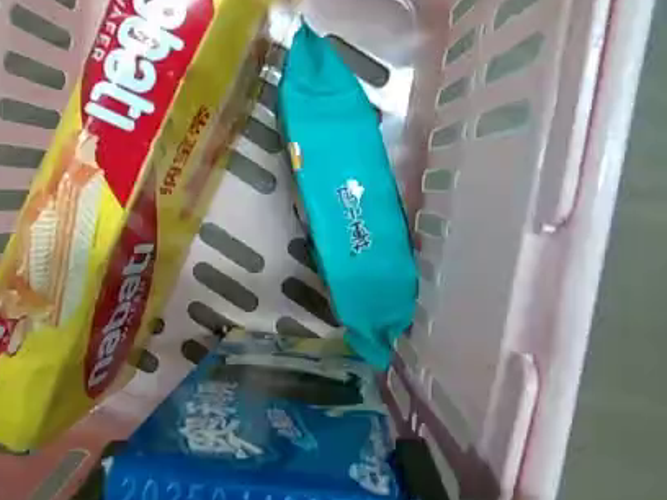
**Tell me how much more distant the teal packet at (345, 226) is than the yellow packet at (131, 136).**
It's 53 millimeters farther away.

**Tell me how much more distant point (167, 275) is than the blue packet at (255, 497).**
It's 157 millimeters farther away.

**Tell me how much more distant point (401, 157) is than point (538, 97).**
It's 131 millimeters farther away.

**Tell me how much more distant point (381, 329) is than point (43, 440).**
It's 39 millimeters farther away.

**Tell me how much more distant point (613, 379) is than point (399, 486).**
It's 168 millimeters farther away.

